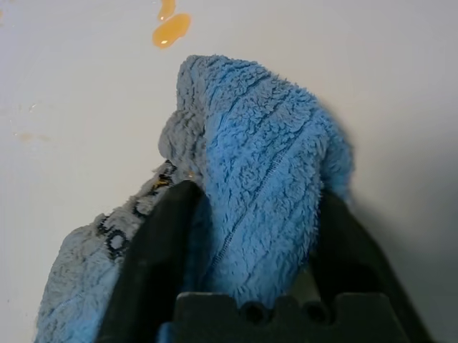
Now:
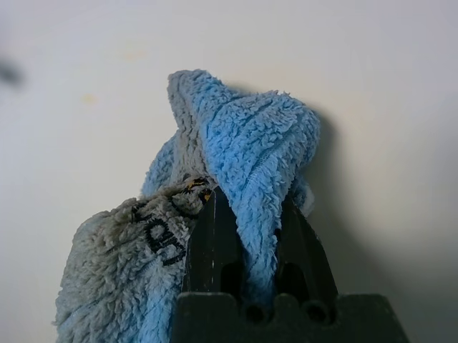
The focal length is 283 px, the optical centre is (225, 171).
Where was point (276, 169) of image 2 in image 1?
moved
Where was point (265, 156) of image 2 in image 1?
moved
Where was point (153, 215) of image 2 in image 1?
moved
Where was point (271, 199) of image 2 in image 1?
moved
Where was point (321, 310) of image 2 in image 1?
on the gripper
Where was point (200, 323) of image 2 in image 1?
on the gripper
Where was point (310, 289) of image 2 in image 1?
on the gripper
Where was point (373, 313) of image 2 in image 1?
on the gripper
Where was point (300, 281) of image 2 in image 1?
on the gripper
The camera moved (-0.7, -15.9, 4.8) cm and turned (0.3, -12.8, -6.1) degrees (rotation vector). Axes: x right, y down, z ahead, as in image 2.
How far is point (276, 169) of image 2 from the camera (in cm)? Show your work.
Match in image 1: it moved, so can't triangulate
Depth ≈ 9.5 cm
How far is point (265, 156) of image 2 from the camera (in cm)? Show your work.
Match in image 1: it moved, so can't triangulate
Depth ≈ 9.8 cm
